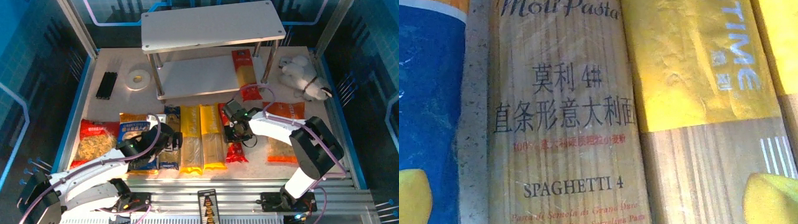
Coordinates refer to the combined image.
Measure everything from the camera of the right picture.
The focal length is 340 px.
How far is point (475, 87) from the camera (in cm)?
18.7
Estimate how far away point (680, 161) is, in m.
0.166
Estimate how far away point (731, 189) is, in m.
0.163
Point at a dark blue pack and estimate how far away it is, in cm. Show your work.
Position in the image: (559, 118)
Edge pixels: (490, 77), (631, 76)
Span in the image = √((631 − 490)² + (77 − 76)²) = 141 px
Actual span ≈ 7.1 cm
Distance = focal length × actual span ÷ span in the image = 340 × 7.1 ÷ 141 = 17.1 cm
